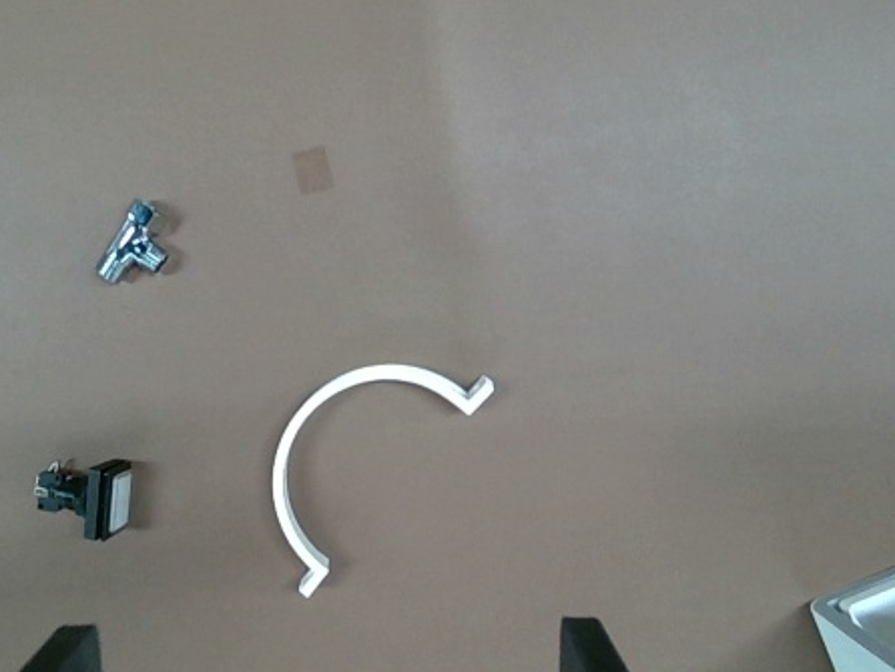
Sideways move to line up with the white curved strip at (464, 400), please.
right 65mm
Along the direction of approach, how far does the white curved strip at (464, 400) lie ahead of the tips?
374mm
